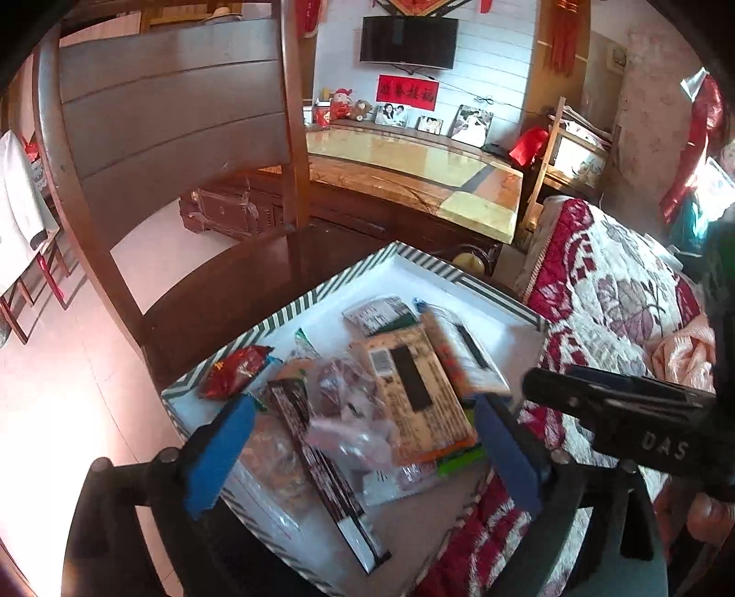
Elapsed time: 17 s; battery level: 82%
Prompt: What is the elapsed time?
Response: 17 s

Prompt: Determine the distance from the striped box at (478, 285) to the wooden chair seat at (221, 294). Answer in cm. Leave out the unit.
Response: 31.2

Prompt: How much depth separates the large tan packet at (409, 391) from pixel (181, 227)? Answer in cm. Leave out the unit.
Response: 108.5

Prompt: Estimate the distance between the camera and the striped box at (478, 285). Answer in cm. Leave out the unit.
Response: 31.3

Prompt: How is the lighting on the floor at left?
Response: Very bright, somewhat overexposed

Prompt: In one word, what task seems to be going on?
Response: Picking

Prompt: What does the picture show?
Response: A gripper is held over a box of packaged items on a wooden chair, in a living room with a wall-mounted TV and a patterned sofa cover.

